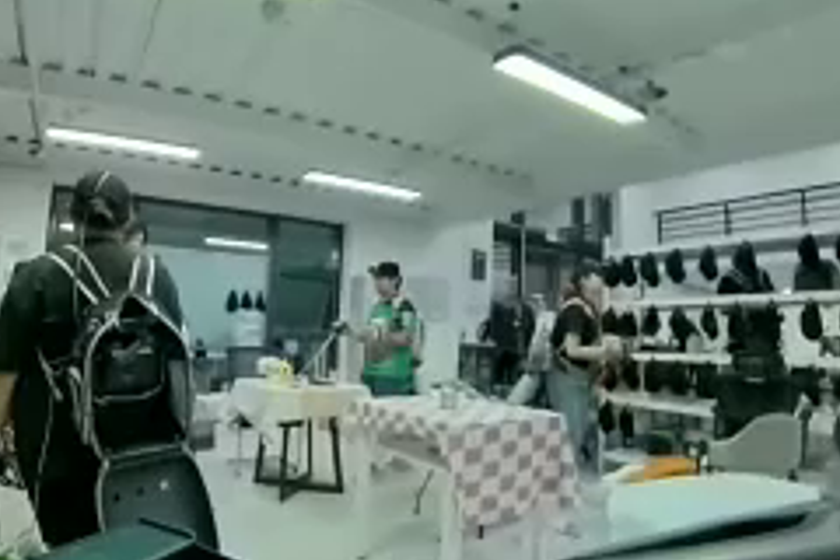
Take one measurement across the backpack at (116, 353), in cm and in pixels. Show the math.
Physical size ≈ 31.2 cm
Opposite edges: (71, 353), (187, 353)
Apparent size = 187 − 71 = 116 px
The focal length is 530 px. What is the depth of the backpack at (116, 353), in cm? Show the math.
Distance = focal length × physical size ÷ apparent size = 530 × 31.2 ÷ 116 = 142.6 cm
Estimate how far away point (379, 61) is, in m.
3.210
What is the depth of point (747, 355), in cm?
268.2
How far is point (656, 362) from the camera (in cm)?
372.0
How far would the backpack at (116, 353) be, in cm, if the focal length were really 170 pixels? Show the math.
Distance = focal length × physical size ÷ apparent size = 170 × 31.2 ÷ 116 = 45.7 cm
